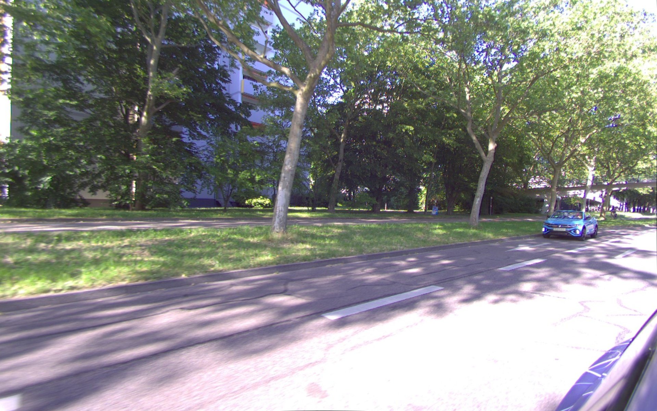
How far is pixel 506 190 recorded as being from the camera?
3812 centimetres

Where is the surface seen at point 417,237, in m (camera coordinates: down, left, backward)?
(1.32, -3.55, -12.86)

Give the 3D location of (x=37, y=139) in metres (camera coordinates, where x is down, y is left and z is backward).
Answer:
(-2.55, 12.34, -14.60)

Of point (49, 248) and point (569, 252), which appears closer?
point (49, 248)

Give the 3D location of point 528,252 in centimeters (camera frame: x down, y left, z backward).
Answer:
(166, -689, -1147)

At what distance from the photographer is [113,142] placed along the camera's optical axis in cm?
1506

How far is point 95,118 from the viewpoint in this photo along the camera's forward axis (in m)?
16.1

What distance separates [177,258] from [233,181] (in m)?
12.0

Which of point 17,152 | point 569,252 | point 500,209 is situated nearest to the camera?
point 569,252

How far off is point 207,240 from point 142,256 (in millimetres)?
2140

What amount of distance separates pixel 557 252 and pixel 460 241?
10.3 ft

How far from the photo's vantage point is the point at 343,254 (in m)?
9.28

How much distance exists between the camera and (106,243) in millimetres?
8183

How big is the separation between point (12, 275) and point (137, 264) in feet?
6.00

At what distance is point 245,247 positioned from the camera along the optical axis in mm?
9048

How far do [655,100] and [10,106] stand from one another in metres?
37.9

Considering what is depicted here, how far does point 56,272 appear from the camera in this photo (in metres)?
5.72

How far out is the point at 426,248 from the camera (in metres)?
11.6

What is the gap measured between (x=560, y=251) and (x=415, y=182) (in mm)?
13490

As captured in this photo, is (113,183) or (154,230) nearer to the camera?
(154,230)

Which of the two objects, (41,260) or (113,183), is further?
(113,183)

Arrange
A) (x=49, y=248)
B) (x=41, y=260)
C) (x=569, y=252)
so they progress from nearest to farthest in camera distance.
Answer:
(x=41, y=260) < (x=49, y=248) < (x=569, y=252)

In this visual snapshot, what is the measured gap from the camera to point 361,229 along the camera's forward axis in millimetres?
13758
